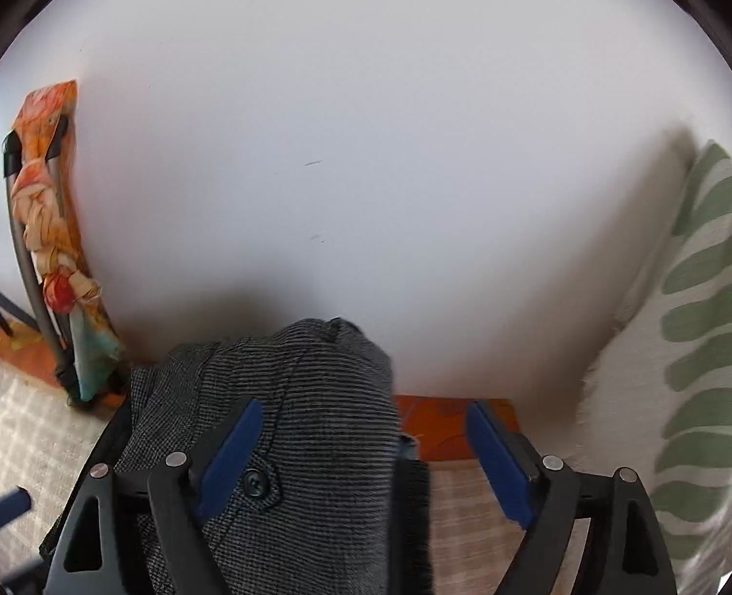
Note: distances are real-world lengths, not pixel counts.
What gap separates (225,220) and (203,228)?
0.02 meters

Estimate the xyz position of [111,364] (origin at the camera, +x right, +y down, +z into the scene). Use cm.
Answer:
(-25.0, 6.1, 20.7)

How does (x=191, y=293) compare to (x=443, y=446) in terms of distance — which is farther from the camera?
(x=443, y=446)

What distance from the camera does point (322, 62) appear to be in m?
0.13

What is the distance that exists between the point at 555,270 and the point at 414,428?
22.0 cm

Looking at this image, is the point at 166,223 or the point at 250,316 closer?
the point at 166,223

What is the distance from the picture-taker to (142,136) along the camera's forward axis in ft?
0.46

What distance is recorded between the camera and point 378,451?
0.13 m

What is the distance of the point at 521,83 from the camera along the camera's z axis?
0.13 meters

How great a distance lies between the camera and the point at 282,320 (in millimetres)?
250

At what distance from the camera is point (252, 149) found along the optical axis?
0.16 meters

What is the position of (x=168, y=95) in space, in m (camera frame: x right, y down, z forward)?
(-0.124, -0.132, 0.126)

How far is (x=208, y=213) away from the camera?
18.5 cm

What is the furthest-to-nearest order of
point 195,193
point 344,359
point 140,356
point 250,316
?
point 140,356
point 250,316
point 195,193
point 344,359

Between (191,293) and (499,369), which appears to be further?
(499,369)

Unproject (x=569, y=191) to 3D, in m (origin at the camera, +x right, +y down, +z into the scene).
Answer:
(0.156, -0.084, 0.180)

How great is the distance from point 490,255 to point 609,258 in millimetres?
139

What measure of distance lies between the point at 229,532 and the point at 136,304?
230 mm

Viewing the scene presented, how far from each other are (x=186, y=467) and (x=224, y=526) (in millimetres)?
96

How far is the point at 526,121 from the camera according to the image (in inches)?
5.92

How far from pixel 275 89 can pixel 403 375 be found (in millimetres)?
282

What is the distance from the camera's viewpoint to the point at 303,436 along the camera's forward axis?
13.2cm

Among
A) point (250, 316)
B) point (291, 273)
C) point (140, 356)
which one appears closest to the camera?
point (291, 273)
